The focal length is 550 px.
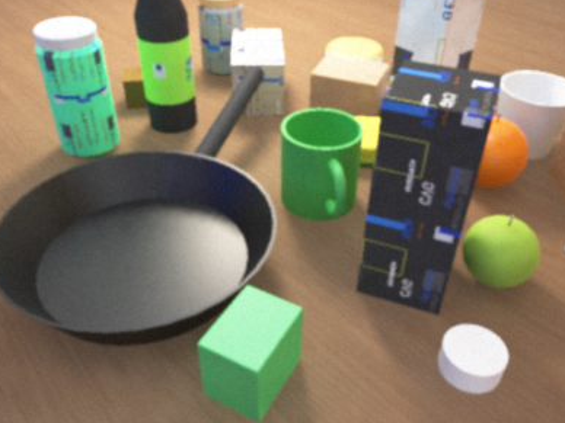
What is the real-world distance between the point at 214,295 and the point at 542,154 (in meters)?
0.433

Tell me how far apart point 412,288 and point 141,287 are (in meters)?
0.230

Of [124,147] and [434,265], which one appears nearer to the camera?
[434,265]

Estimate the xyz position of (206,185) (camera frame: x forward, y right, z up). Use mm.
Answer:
(569, -78, 27)

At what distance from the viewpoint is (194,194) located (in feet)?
1.885

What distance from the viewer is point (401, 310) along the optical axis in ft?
1.528

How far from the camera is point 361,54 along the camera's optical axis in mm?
811

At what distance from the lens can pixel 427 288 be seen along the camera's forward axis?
44.8 cm

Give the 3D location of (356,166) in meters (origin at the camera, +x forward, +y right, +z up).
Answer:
(0.540, 0.072, 0.044)

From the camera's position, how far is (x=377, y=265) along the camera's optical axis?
0.454 metres

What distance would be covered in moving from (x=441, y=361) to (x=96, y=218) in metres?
0.350

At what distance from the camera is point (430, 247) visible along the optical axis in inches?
16.67

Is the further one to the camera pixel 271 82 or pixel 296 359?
pixel 271 82

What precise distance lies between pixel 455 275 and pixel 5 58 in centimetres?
75.0

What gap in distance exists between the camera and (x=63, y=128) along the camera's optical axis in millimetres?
621

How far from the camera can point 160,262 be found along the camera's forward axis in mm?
504
